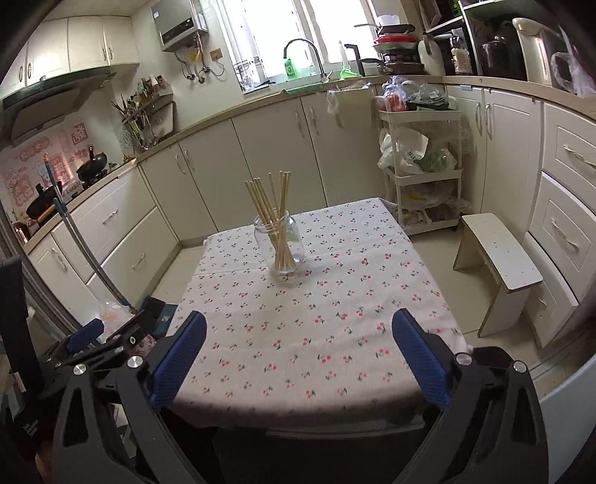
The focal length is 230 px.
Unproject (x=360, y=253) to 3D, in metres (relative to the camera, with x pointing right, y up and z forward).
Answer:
(0.123, -0.008, 0.455)

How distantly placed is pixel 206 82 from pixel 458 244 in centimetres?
197.1

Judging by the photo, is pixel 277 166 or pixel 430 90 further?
pixel 277 166

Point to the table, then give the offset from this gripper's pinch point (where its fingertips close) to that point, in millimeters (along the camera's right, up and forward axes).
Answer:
(317, 328), offset (26, -86, 213)

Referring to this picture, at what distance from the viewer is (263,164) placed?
1.176 metres

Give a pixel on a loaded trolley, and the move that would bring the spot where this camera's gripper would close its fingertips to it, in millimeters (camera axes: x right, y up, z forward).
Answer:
(421, 160), offset (515, 414, 695)

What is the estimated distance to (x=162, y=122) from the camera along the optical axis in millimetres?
1391

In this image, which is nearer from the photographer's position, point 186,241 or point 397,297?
point 397,297

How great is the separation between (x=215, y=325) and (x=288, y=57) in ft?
5.491

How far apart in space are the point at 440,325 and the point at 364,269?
0.593 feet

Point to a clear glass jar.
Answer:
(280, 248)

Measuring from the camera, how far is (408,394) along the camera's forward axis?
21.7 cm

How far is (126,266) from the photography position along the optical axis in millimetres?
1058

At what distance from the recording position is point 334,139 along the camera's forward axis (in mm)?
1037

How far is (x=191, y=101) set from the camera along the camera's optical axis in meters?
1.383

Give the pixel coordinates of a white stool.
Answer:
[499,268]

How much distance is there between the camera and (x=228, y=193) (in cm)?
130.4

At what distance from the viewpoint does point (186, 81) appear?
1.270 metres

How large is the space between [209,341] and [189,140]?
3.846 feet

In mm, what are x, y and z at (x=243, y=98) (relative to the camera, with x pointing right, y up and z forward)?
(-412, 1114, 1386)

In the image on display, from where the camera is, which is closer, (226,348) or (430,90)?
(226,348)
